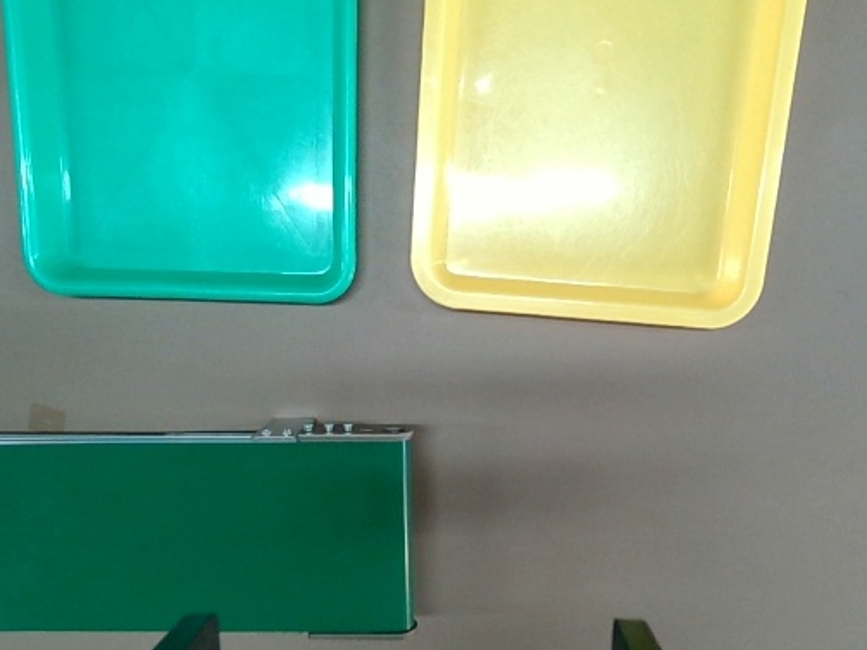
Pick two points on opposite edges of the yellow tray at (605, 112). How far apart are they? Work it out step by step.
True size ≈ 26.6 cm
Edge pixels: (420, 131), (781, 153)
Apparent size = √((781 − 420)² + (153 − 131)²) = 362 px
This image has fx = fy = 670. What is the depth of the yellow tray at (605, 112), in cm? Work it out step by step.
Distance = focal length × true size ÷ apparent size = 670 × 26.6 ÷ 362 = 49.2 cm
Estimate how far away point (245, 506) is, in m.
0.488
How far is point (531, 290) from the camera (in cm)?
51.9
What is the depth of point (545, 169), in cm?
51.2
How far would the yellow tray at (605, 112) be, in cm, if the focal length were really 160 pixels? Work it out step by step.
Distance = focal length × true size ÷ apparent size = 160 × 26.6 ÷ 362 = 11.8 cm
